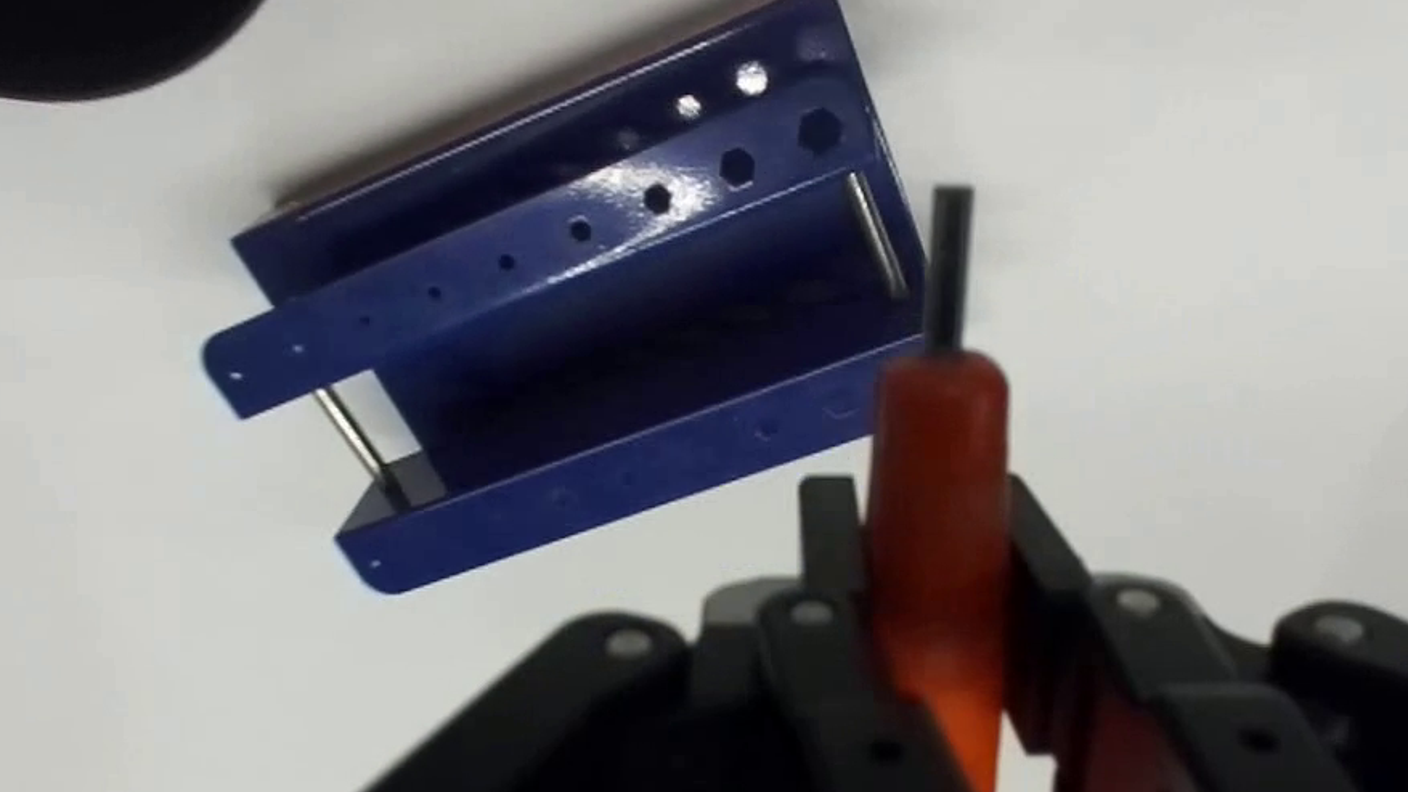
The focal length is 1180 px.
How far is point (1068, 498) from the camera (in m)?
0.416
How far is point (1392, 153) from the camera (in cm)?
35.1
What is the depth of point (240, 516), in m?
0.455
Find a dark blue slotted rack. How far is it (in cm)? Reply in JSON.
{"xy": [606, 325], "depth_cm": 38.4}
